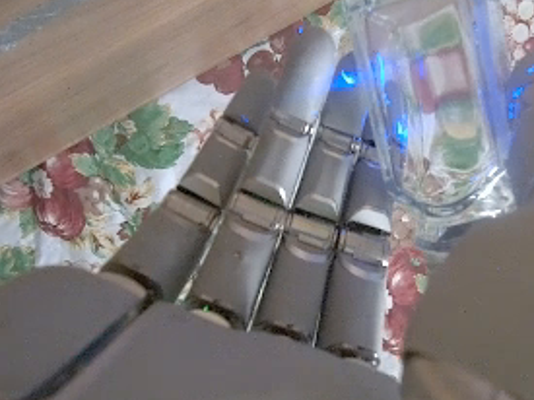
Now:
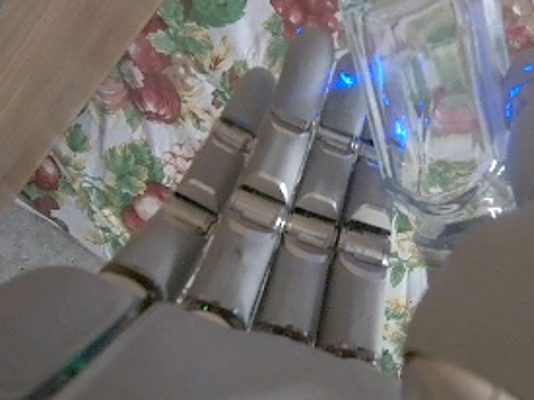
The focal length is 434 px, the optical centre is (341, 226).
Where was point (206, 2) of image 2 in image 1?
[141, 144]
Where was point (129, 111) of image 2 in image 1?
[25, 216]
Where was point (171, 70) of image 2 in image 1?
[85, 192]
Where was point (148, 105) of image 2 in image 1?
[49, 217]
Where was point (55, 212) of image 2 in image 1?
out of view
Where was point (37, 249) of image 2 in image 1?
out of view
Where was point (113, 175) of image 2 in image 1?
out of view
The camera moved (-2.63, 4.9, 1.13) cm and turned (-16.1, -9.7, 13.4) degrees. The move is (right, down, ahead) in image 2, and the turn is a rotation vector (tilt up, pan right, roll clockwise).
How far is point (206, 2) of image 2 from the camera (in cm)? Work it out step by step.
In image 1: (141, 144)
Lens distortion: small, but non-square pixels can throw off triangulation
Estimated depth ≈ 47.9 cm
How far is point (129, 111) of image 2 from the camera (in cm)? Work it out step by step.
In image 1: (25, 216)
Lens distortion: small, but non-square pixels can throw off triangulation
Estimated depth ≈ 55.0 cm
